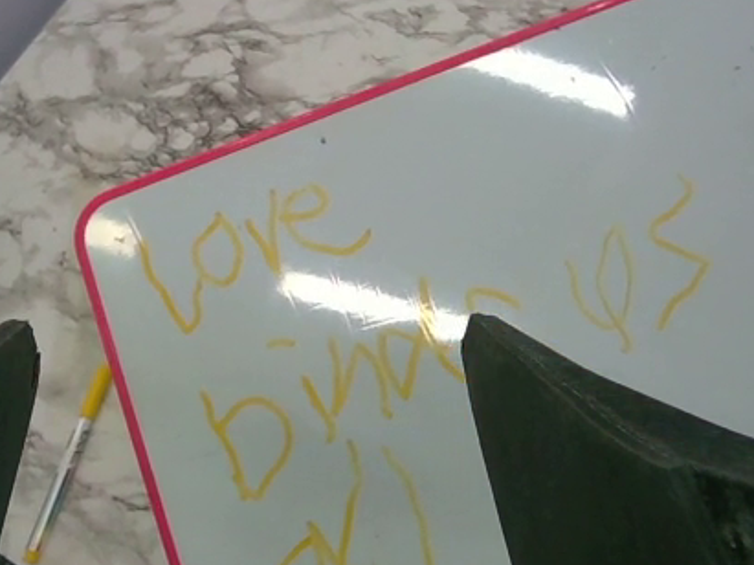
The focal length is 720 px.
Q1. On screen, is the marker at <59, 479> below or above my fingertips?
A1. In the picture, the marker at <59, 479> is below the fingertips.

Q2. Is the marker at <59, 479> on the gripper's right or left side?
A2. Should be left.

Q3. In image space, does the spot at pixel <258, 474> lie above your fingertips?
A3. Nope.

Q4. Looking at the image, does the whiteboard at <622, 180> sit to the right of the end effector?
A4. yep

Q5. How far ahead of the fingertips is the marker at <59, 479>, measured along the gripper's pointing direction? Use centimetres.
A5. That'd be 11.6 centimetres.

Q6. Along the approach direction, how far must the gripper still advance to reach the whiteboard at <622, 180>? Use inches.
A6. 6.4 inches.

